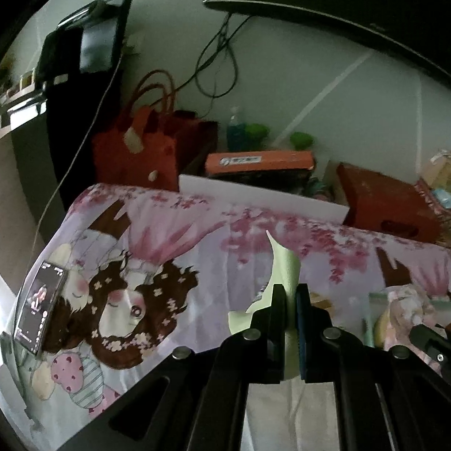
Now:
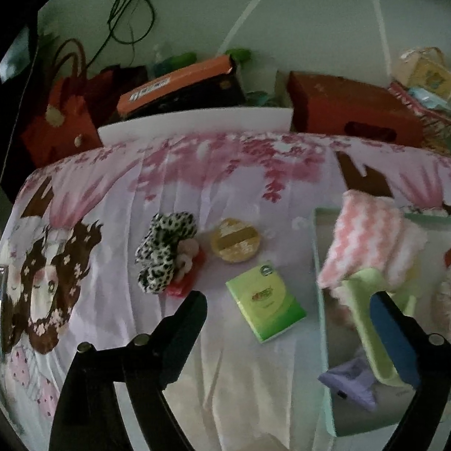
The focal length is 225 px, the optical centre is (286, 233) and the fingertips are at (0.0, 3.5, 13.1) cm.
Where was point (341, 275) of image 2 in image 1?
[390, 336]
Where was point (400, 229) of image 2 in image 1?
[423, 310]
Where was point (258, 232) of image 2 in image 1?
[330, 304]
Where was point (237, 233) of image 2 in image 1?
[319, 303]
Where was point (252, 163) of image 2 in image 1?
[320, 250]
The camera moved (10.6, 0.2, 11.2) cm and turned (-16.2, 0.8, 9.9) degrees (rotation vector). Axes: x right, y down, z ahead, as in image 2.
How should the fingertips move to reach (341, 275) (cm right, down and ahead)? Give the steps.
In image 1: (390, 336)
Lens distortion: too large to triangulate
Depth by eye: about 17.8 cm
Right of the camera = (x - centre x) * depth / focal length = (341 - 286) * 17.8 / 225 = 4.4 cm
Down from the camera = (y - centre y) * depth / focal length = (275 - 233) * 17.8 / 225 = 3.3 cm
Offset = (right, down, depth) - fingertips = (4.4, 3.3, 17.8) - (0.0, 3.5, 13.1) = (4.4, -0.2, 4.7) cm
Between the fingers? no
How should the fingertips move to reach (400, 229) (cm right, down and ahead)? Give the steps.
In image 1: (423, 310)
Lens distortion: too large to triangulate
Depth by eye: about 18.2 cm
Right of the camera: about 10.1 cm
Down from the camera: about -0.3 cm
Offset = (right, down, depth) - fingertips = (10.1, -0.3, 18.2) - (0.0, 3.5, 13.1) = (10.1, -3.8, 5.1) cm
Between the fingers? no
